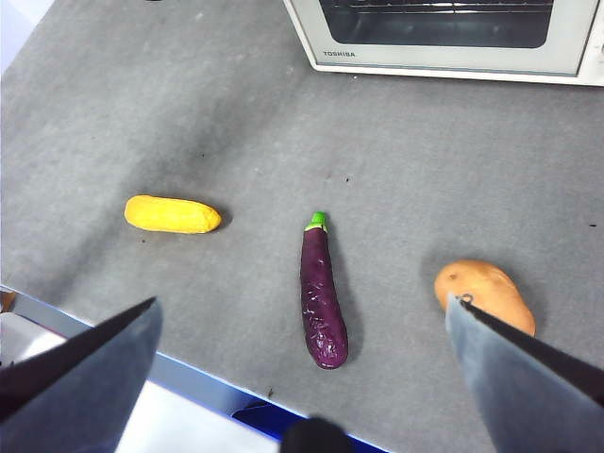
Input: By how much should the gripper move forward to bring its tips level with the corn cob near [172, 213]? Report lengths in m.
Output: Roughly 0.361 meters.
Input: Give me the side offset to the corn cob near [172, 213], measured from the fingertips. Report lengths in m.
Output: Just about 0.162 meters left.
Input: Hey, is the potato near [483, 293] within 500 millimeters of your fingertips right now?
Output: Yes
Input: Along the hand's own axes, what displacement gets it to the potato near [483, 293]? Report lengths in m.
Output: Move the gripper 0.144 meters right, 0.108 meters down and 0.192 meters forward.
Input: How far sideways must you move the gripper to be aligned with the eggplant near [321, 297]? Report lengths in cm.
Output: Probably 1.2 centimeters right.
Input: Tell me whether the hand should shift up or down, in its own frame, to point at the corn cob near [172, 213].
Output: It's down in the gripper's frame.
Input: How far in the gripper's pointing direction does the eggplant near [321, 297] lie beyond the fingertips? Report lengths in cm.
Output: 24.2 centimeters ahead.
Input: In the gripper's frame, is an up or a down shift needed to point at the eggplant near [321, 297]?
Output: Move the gripper down.
